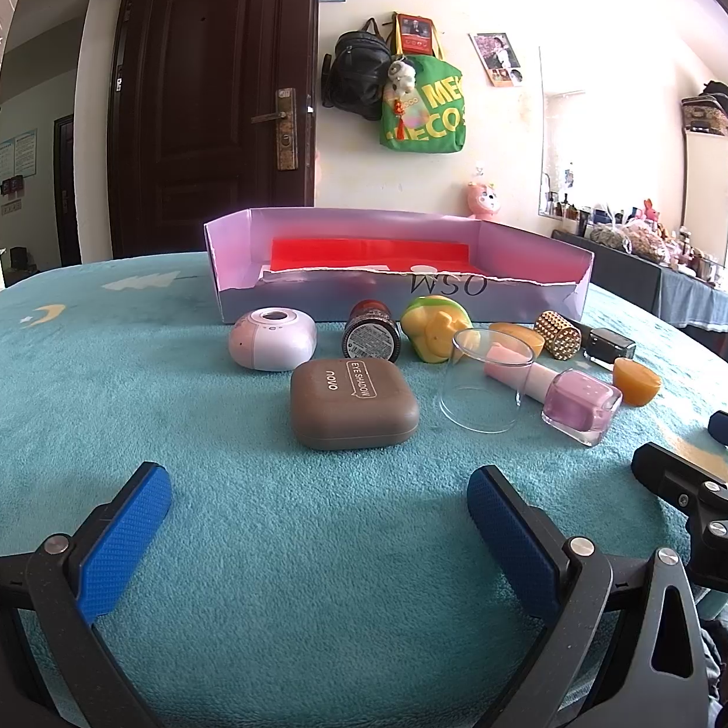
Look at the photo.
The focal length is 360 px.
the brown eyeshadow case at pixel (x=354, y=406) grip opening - 4.6 centimeters
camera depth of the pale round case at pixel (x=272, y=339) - 17.1 centimeters
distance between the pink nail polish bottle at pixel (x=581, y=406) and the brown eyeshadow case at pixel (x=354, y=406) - 10.0 centimeters
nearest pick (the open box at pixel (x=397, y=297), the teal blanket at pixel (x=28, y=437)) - the teal blanket
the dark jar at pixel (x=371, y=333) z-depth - 17.7 centimeters
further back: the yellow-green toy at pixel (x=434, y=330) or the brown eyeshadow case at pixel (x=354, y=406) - the yellow-green toy
